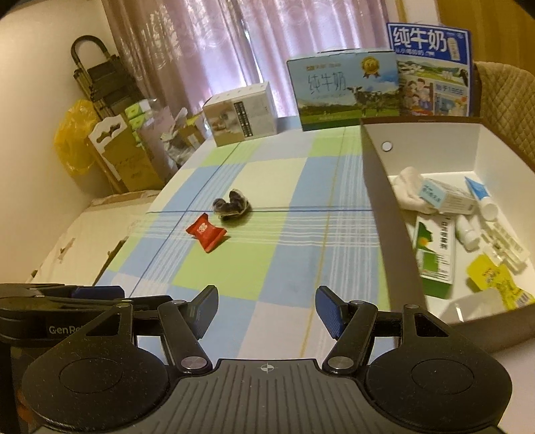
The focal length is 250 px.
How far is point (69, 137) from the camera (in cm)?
106.2
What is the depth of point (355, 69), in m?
0.48
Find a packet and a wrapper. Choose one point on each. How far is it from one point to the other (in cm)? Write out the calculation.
Packet: pixel (207, 231), depth ≈ 39.7 cm
Wrapper: pixel (232, 207), depth ≈ 40.8 cm
Gap across the image ≈ 5.5 cm
Depth gap = 40.8 − 39.7 = 1.1 cm
Distance = √(gap across the image² + depth gap²) = √(5.5² + 1.1²) = 5.6 cm
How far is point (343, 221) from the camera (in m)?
0.36
